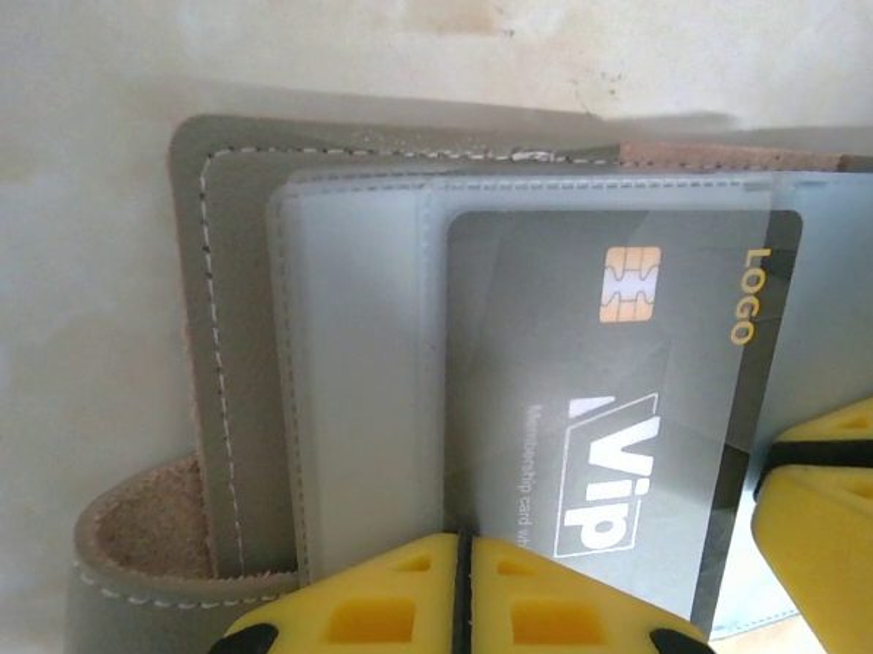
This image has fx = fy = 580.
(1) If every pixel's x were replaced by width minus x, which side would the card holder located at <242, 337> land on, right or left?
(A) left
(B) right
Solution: B
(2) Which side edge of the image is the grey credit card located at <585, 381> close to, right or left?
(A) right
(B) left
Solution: A
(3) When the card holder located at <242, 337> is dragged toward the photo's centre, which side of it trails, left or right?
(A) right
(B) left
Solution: B
